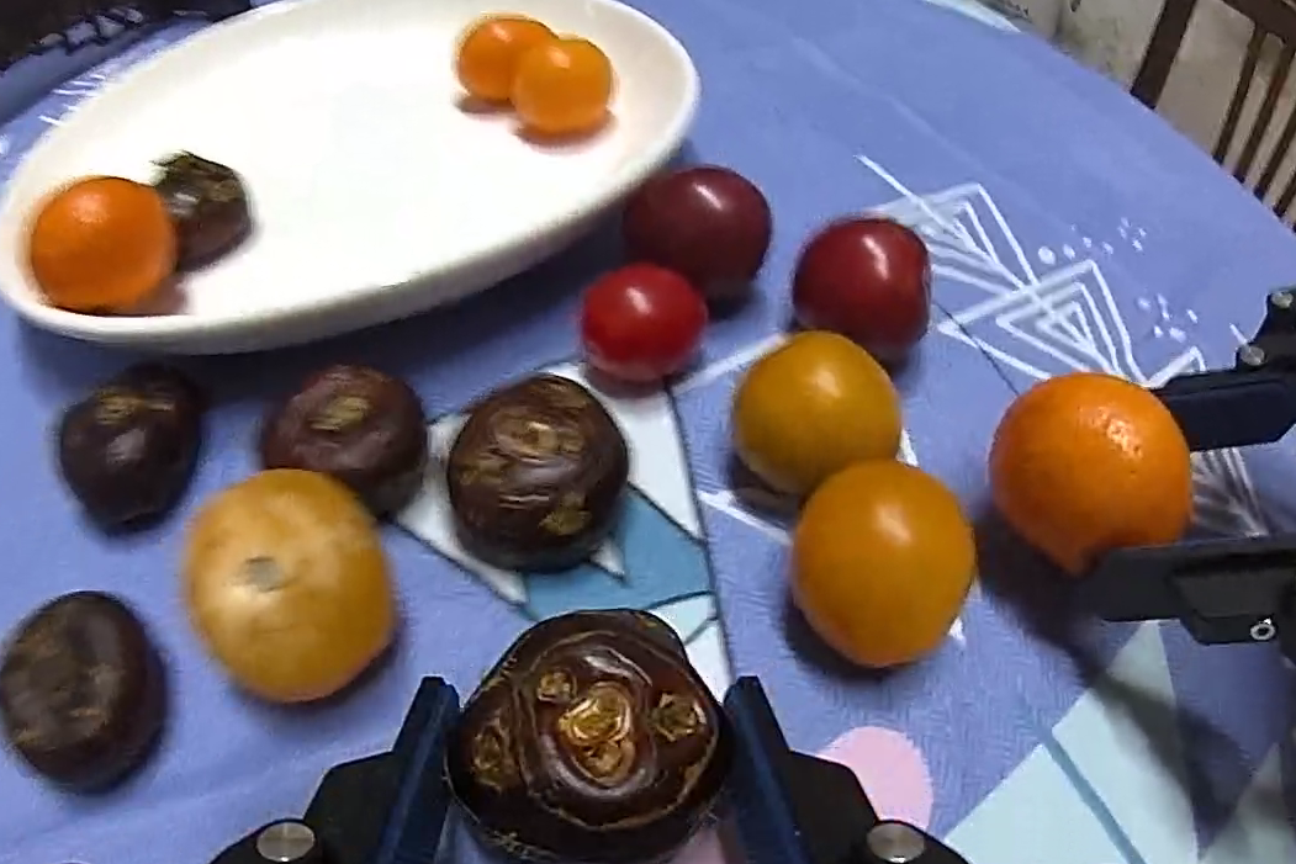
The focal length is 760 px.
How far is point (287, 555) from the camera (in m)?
0.124
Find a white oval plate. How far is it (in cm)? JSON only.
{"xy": [377, 194], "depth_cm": 22.7}
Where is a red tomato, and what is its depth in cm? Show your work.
Position in the image: (641, 321)
Opposite edges: (623, 392), (658, 266)
Span in the image = √((658 - 623)² + (392 - 266)²) = 131 px
Real span ≈ 3.1 cm
Distance = focal length × real span / span in the image = 760 × 3.1 / 131 = 18.0 cm
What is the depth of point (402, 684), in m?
0.143
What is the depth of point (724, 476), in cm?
17.0
